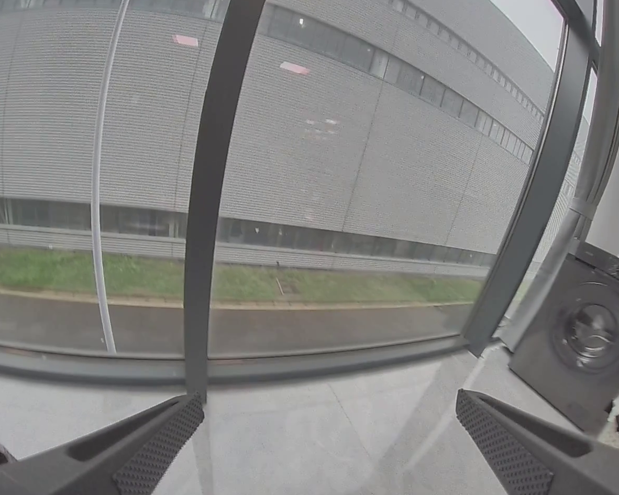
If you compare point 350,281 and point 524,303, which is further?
point 524,303

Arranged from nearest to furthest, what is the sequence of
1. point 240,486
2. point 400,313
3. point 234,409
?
point 240,486 < point 234,409 < point 400,313

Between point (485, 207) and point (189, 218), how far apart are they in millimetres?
1240

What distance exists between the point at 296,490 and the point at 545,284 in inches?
69.18

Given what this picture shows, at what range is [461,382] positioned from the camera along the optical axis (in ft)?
3.77

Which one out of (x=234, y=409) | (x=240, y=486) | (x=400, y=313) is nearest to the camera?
(x=240, y=486)

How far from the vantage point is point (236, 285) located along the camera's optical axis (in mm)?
835

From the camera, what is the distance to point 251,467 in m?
0.63

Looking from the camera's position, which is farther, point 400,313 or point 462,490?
point 400,313

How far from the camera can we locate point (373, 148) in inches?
32.03

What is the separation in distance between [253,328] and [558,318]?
154.8 centimetres

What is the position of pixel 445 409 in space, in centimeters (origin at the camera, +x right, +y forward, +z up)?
(57.4, 96.1, -68.9)

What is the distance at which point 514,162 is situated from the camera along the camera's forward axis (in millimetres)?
1098

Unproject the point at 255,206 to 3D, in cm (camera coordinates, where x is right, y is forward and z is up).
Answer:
(-15.3, 75.9, 11.5)

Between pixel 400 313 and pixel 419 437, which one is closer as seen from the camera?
pixel 419 437

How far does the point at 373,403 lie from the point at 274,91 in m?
1.11

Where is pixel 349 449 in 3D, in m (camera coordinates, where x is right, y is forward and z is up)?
(0.122, 0.743, -0.651)

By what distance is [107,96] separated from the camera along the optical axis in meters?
0.53

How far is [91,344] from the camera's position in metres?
0.73

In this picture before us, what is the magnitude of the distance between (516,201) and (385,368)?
1126mm

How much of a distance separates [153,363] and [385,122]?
3.642 ft

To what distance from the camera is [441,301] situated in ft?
4.22

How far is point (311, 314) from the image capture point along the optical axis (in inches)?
39.30
